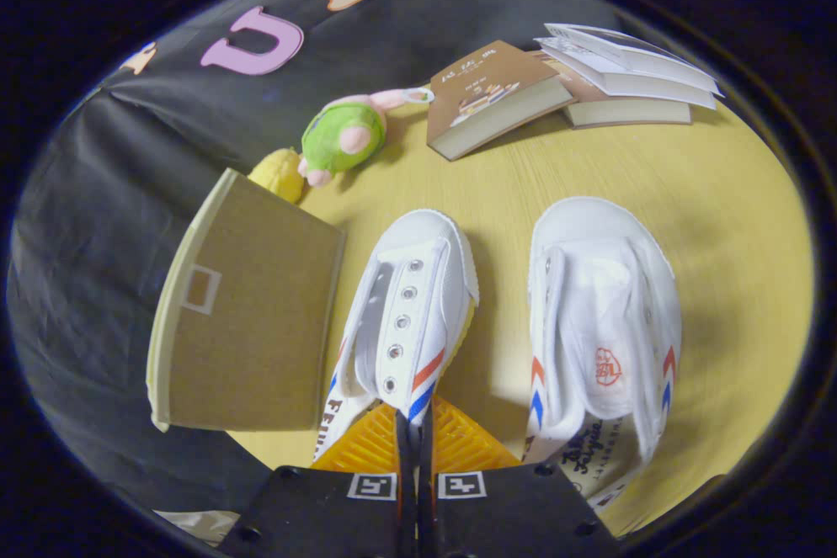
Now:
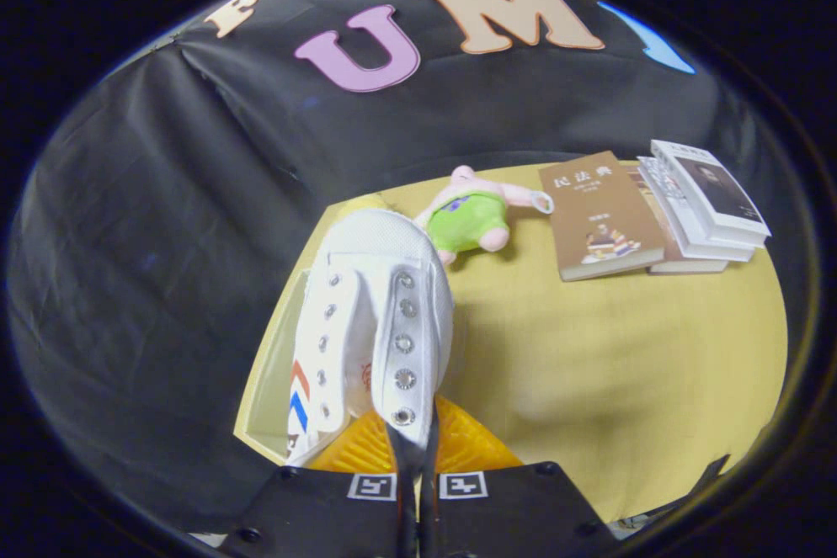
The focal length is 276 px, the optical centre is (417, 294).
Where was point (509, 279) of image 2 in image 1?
[391, 179]
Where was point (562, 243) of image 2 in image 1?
[434, 120]
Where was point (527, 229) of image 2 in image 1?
[417, 129]
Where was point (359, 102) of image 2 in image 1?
[269, 80]
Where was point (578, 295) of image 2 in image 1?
[469, 171]
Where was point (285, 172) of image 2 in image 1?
[227, 159]
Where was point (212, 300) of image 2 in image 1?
hidden
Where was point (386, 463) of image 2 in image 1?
on the gripper
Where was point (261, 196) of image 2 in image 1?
[208, 185]
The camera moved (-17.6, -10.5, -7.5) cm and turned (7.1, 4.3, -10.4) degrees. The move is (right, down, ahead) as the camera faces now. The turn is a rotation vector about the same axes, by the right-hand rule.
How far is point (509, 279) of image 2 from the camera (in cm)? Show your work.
Match in image 1: (391, 179)
Lens distortion: too large to triangulate
Depth ≈ 41.9 cm
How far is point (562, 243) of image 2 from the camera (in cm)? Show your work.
Match in image 1: (434, 120)
Lens distortion: too large to triangulate
Depth ≈ 36.6 cm
